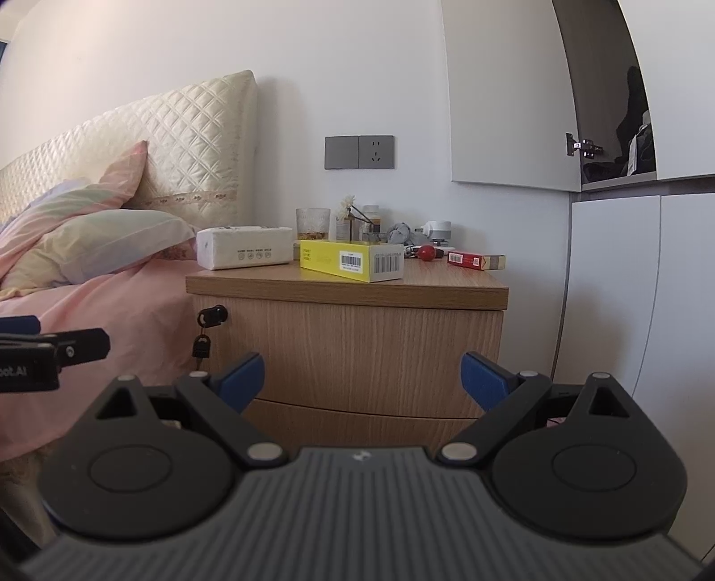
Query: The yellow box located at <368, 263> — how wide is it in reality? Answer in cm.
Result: Close to 4.1 centimeters.
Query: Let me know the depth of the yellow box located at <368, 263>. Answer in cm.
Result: I'd estimate 35.0 centimeters.
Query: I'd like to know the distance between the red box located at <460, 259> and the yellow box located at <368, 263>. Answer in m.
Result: About 0.209 meters, straight-line.
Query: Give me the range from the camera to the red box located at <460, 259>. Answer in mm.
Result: 500 millimeters from the camera.
